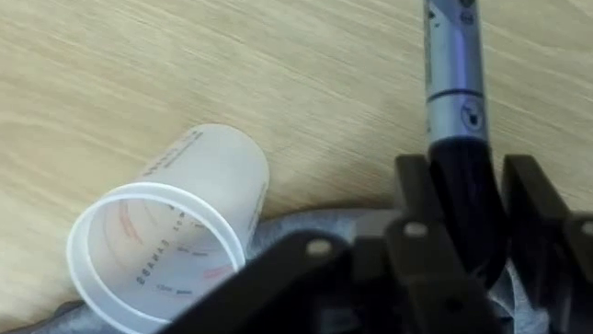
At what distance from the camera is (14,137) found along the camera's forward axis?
46.9 cm

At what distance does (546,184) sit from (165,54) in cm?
31.1

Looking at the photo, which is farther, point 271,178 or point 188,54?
point 271,178

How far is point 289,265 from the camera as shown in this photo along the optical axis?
0.116 metres

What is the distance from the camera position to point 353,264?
0.406 feet

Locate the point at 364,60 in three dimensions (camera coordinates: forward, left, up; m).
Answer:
(0.392, -0.040, 0.063)

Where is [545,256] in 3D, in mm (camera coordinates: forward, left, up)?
(133, -50, -18)

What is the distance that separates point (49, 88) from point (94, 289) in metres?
0.144

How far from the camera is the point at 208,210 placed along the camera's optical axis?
0.340 m

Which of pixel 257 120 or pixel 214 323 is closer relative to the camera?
pixel 214 323

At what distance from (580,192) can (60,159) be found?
341 mm

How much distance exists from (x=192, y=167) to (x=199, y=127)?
65 mm

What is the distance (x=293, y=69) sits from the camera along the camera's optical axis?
40.4cm

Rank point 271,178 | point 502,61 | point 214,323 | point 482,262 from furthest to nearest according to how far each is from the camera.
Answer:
point 271,178 → point 502,61 → point 482,262 → point 214,323

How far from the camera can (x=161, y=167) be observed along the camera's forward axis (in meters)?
0.369

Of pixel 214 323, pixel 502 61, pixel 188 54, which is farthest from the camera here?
pixel 188 54

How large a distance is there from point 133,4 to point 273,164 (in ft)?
0.427

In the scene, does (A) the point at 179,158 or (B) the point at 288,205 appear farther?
(B) the point at 288,205

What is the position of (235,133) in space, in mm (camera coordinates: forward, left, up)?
(423, 37, 21)

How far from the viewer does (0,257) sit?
0.523m

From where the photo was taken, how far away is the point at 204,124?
43.5 cm

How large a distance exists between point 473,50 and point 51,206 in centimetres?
38.9

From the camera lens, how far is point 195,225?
1.485 ft
